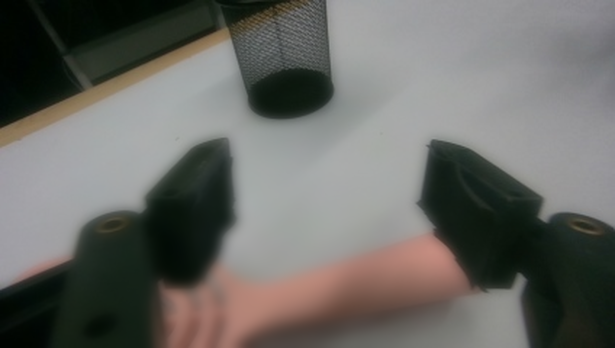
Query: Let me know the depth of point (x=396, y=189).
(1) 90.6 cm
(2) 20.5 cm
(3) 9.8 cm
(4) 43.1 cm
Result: 2
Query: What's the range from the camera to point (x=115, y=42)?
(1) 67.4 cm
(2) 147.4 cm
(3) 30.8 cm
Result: 2
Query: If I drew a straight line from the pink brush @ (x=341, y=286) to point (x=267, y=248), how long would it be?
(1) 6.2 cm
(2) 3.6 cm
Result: 1
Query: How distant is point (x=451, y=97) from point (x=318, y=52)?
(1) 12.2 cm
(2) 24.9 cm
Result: 1
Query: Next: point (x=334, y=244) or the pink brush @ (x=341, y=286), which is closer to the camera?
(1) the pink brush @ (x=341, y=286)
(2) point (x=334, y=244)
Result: 1
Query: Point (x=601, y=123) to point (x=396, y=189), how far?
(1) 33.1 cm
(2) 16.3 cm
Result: 2
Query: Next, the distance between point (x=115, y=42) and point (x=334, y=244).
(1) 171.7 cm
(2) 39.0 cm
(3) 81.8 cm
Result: 1
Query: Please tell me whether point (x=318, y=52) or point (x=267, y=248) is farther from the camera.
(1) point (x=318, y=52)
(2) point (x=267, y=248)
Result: 1
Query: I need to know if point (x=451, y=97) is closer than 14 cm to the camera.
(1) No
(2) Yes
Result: 1
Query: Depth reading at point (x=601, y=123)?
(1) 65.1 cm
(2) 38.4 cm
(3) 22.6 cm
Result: 3
